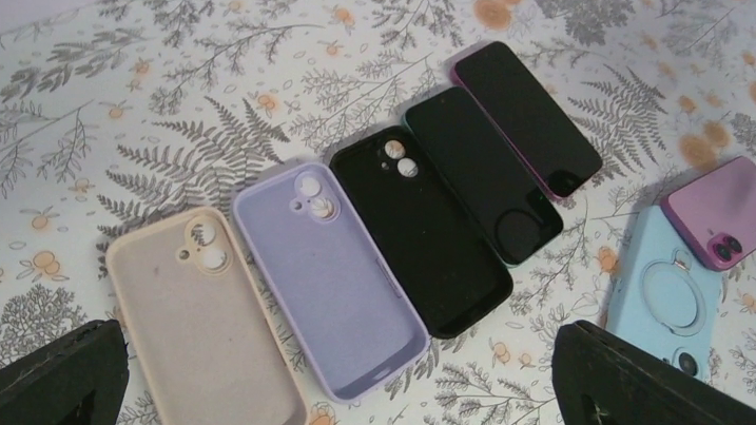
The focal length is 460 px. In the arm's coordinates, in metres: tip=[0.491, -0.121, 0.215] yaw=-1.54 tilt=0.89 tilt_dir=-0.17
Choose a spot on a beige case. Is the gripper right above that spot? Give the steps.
Beige case: pixel (226, 392)
Where the gripper would land: (265, 376)
Error right in the image ≈ -0.022 m
Error up in the image ≈ -0.009 m
Image right, in the arm's axes = (cos(yaw), sin(yaw)) = (cos(-1.54), sin(-1.54)) = (0.031, -1.000)
Image up, in the arm's axes = (-sin(yaw), cos(yaw)) = (1.000, 0.031)
Move = error right · image right + error up · image up = -0.022 · (0.031, -1.000) + (-0.009) · (1.000, 0.031) = (-0.010, 0.022) m
Goal = tip + move = (0.491, -0.121) + (-0.010, 0.022) = (0.481, -0.099) m
Distance to move = √((-0.010)² + 0.022²) = 0.024 m
Lined up (within 0.02 m)? 0.024 ≥ 0.02, so no
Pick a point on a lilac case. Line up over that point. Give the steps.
Lilac case: pixel (359, 330)
Where the gripper would land: (265, 376)
Error right in the image ≈ 0.059 m
Error up in the image ≈ 0.027 m
Image right, in the arm's axes = (cos(yaw), sin(yaw)) = (cos(-1.54), sin(-1.54)) = (0.031, -1.000)
Image up, in the arm's axes = (-sin(yaw), cos(yaw)) = (1.000, 0.031)
Move = error right · image right + error up · image up = 0.059 · (0.031, -1.000) + 0.027 · (1.000, 0.031) = (0.029, -0.058) m
Goal = tip + move = (0.491, -0.121) + (0.029, -0.058) = (0.520, -0.179) m
Distance to move = √(0.029² + (-0.058)²) = 0.065 m
Already lined up (within 0.02 m)? 0.065 ≥ 0.02, so no
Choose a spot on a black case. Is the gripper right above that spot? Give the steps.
Black case: pixel (449, 271)
Where the gripper would land: (265, 376)
Error right in the image ≈ 0.127 m
Error up in the image ≈ 0.068 m
Image right, in the arm's axes = (cos(yaw), sin(yaw)) = (cos(-1.54), sin(-1.54)) = (0.031, -1.000)
Image up, in the arm's axes = (-sin(yaw), cos(yaw)) = (1.000, 0.031)
Move = error right · image right + error up · image up = 0.127 · (0.031, -1.000) + 0.068 · (1.000, 0.031) = (0.072, -0.125) m
Goal = tip + move = (0.491, -0.121) + (0.072, -0.125) = (0.563, -0.246) m
Distance to move = √(0.072² + (-0.125)²) = 0.144 m
Lined up (within 0.02 m)? 0.144 ≥ 0.02, so no
